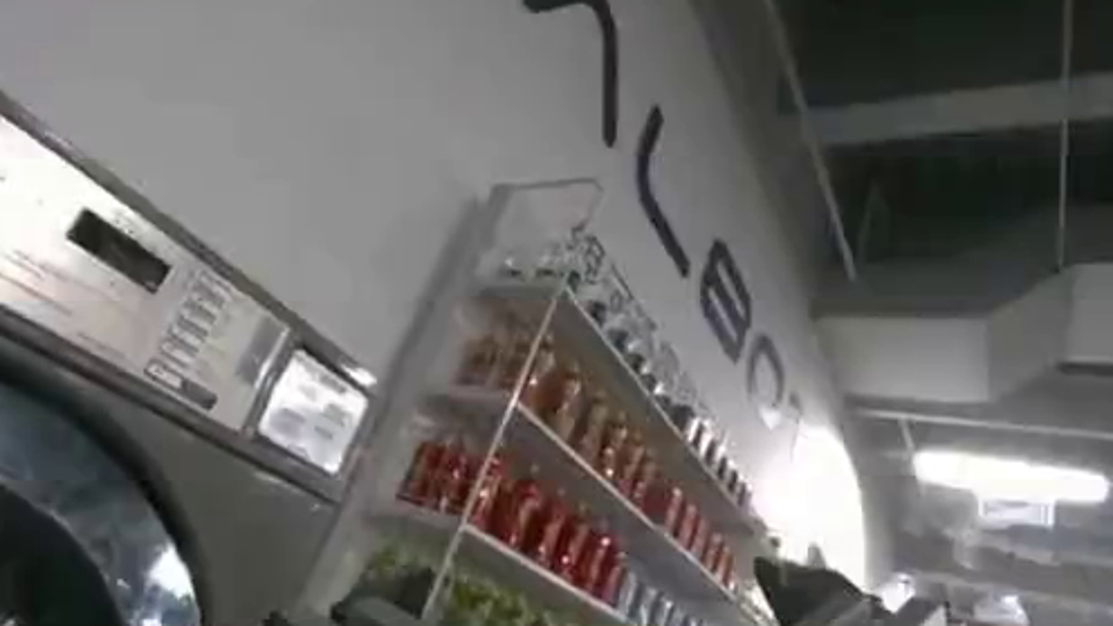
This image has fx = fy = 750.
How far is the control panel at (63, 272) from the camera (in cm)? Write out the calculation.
Actual size ≈ 10.7 cm
Edge pixels: (36, 323), (107, 193)
Size in the image = √((107 − 36)² + (323 − 193)²) = 148 px
Distance = focal length × actual size / size in the image = 750 × 10.7 / 148 = 54.2 cm
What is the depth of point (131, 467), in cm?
58.7
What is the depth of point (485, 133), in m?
2.220
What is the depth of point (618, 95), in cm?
283.3
